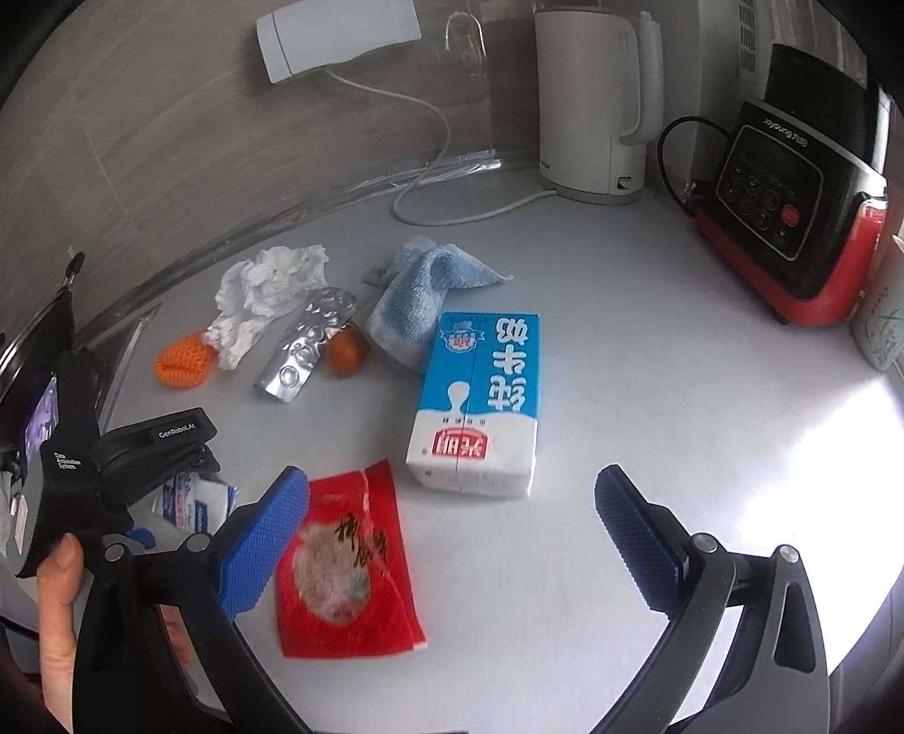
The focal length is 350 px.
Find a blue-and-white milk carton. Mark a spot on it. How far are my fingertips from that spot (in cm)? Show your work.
Where the fingertips would meet: at (453, 467), depth ≈ 12.9 cm
Blue-and-white milk carton: at (479, 406), depth ≈ 17.8 cm
Forward = object depth - fingertip depth = 17.8 - 12.9 = 4.9 cm
Right of the fingertips ≈ 1.4 cm
Down from the fingertips ≈ -1.9 cm
Straight-line distance = √(forward² + right² + down²) = √(4.9² + 1.4² + (-1.9)²) = 5.4 cm
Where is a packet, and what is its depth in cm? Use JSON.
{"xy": [194, 499], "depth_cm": 20.0}
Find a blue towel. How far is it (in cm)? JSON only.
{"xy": [417, 294], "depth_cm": 21.3}
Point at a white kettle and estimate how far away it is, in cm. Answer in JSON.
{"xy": [593, 101], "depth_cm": 26.5}
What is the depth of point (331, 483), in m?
0.204
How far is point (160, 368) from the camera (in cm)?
26.6
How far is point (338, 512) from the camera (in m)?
0.189
